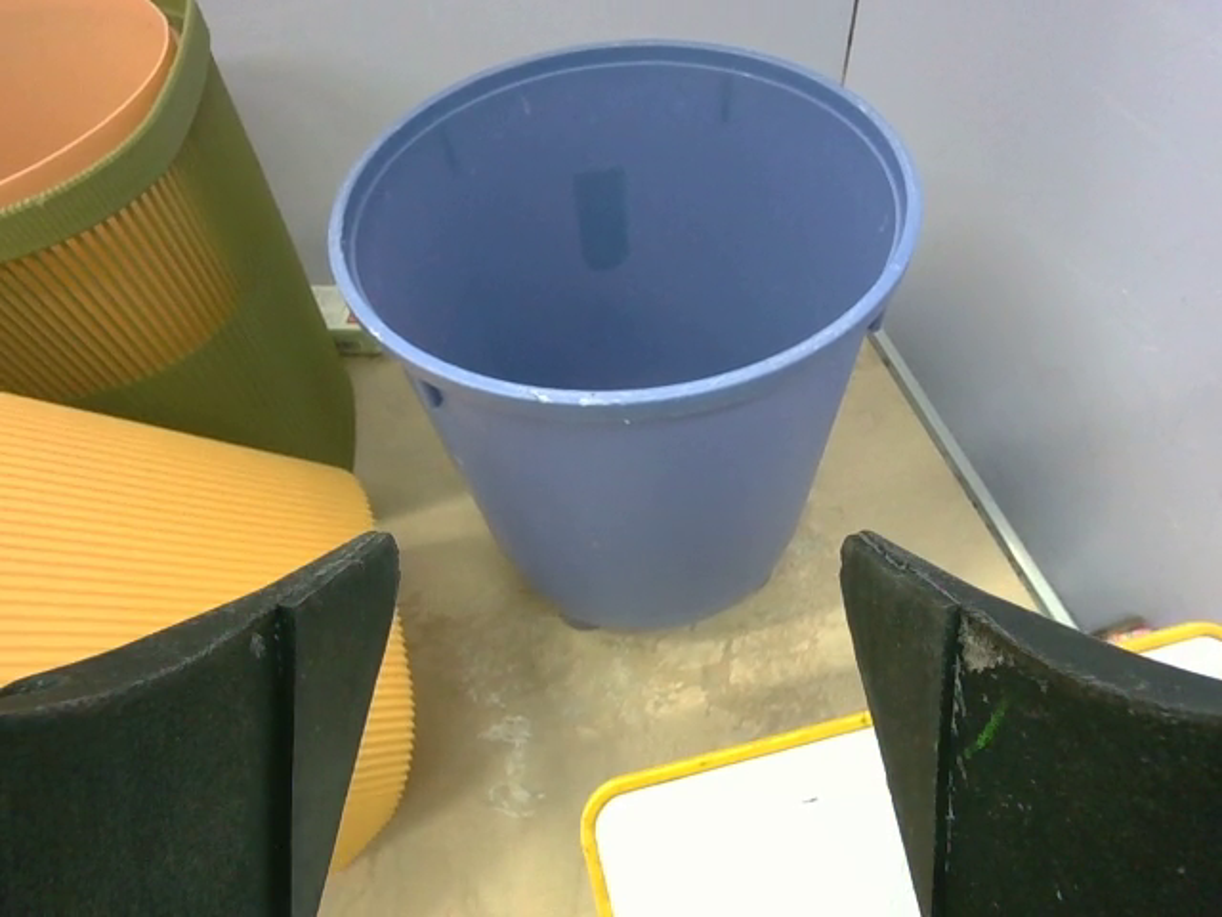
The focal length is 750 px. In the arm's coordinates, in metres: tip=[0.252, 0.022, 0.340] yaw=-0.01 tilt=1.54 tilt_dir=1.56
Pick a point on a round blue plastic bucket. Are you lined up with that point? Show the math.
Round blue plastic bucket: at (625, 256)
Where the gripper would land if it went straight down: (658, 792)
Offset right in the picture ≈ -0.009 m
Offset up in the picture ≈ 0.310 m
Picture right, in the arm's axes = (cos(yaw), sin(yaw)) = (cos(-0.01), sin(-0.01)) = (1.000, -0.010)
Picture up, in the arm's axes = (-sin(yaw), cos(yaw)) = (0.010, 1.000)
Move = offset right × picture right + offset up × picture up = -0.009 × (1.000, -0.010) + 0.310 × (0.010, 1.000) = (-0.006, 0.310) m
Goal = tip + move = (0.252, 0.022) + (-0.006, 0.310) = (0.246, 0.332) m
Distance to move = √((-0.006)² + 0.310²) = 0.310 m
Lined up (within 0.02 m)? 0.310 ≥ 0.02, so no
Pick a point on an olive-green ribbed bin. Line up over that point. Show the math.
Olive-green ribbed bin: at (159, 306)
Where the gripper would land if it went straight down: (658, 792)
Offset right in the picture ≈ -0.232 m
Offset up in the picture ≈ 0.204 m
Picture right, in the arm's axes = (cos(yaw), sin(yaw)) = (cos(-0.01), sin(-0.01)) = (1.000, -0.010)
Picture up, in the arm's axes = (-sin(yaw), cos(yaw)) = (0.010, 1.000)
Move = offset right × picture right + offset up × picture up = -0.232 × (1.000, -0.010) + 0.204 × (0.010, 1.000) = (-0.230, 0.206) m
Goal = tip + move = (0.252, 0.022) + (-0.230, 0.206) = (0.022, 0.228) m
Distance to move = √((-0.230)² + 0.206²) = 0.309 m
Lined up before moving (within 0.02 m)? 0.309 ≥ 0.02, so no
